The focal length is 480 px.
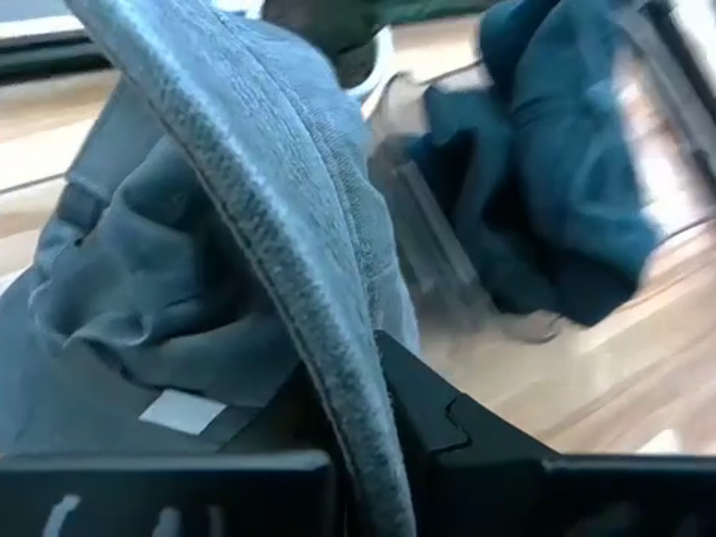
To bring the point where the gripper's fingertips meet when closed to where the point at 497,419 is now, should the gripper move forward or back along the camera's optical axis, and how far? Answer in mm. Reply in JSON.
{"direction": "back", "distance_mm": 41}

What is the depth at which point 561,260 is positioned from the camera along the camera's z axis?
26.8 cm

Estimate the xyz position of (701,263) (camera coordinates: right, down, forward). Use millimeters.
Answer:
(353, -5, 526)

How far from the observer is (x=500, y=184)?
10.55 inches

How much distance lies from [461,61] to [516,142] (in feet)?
0.78

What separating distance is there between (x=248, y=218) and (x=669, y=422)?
1.622 ft

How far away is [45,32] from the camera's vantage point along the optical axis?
0.30 m

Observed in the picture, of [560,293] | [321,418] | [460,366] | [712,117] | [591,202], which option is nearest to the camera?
[321,418]

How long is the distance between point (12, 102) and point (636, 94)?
23.79 inches

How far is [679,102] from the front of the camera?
0.58 m

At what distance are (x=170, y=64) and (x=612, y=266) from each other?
247 millimetres

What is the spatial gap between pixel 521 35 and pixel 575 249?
4.98 inches

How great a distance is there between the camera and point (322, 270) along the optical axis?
0.232ft

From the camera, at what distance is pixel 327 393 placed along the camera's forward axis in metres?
0.06

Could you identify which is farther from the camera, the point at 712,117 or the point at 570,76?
the point at 712,117

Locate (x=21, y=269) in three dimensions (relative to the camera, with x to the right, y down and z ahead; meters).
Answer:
(-0.199, 0.000, 0.267)

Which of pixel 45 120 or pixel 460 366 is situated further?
pixel 460 366

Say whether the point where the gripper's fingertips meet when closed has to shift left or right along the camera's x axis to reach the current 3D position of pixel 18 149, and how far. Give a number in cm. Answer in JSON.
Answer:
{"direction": "left", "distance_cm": 21.3}

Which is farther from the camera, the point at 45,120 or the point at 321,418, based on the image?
the point at 45,120

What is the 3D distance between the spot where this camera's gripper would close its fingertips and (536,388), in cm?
32.7

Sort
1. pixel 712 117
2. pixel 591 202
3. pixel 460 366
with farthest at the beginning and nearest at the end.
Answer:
pixel 712 117
pixel 460 366
pixel 591 202

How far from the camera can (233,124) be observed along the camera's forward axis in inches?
2.67

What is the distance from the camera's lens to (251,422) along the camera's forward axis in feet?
0.21

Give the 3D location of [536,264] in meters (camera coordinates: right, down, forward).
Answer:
(0.100, -0.002, 0.282)

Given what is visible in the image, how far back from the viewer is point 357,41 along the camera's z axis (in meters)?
0.30

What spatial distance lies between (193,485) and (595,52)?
0.944 feet

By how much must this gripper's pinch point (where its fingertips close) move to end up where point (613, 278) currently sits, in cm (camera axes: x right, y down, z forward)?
(13.1, -1.5, 15.0)
